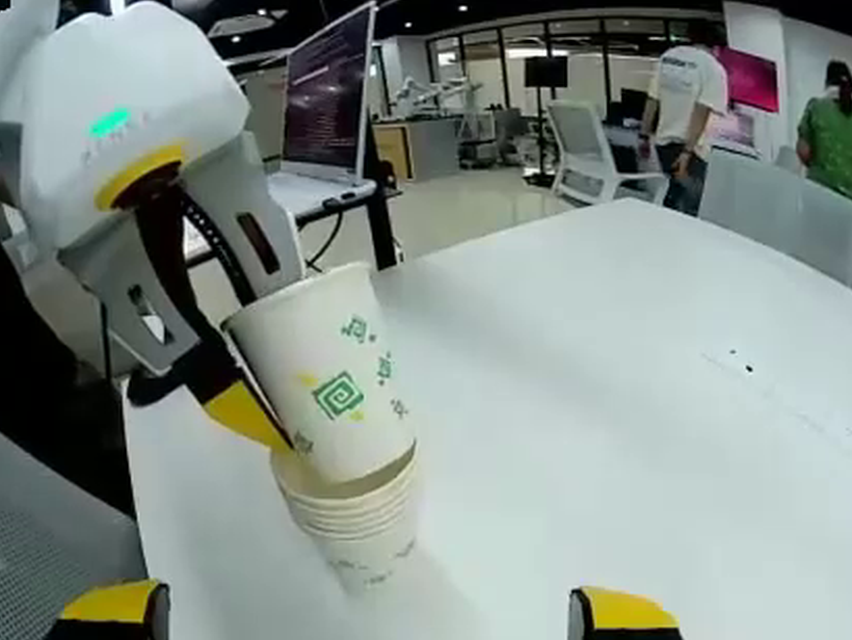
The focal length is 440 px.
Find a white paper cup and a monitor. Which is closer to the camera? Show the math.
White paper cup: at (314, 345), depth: about 16.6 cm
Monitor: at (329, 65), depth: about 50.2 cm
Compare the depths: 16.6 < 50.2
Closer: white paper cup
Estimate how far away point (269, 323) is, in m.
0.164
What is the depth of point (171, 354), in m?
0.163
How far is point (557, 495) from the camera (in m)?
0.293
